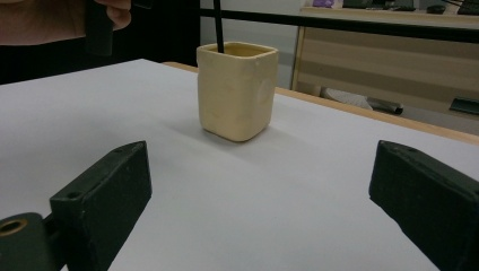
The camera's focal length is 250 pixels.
<question>What's the minimum gripper opening that fits around the cup, in meters? Round it.</question>
<answer>I'd say 0.10 m.</answer>
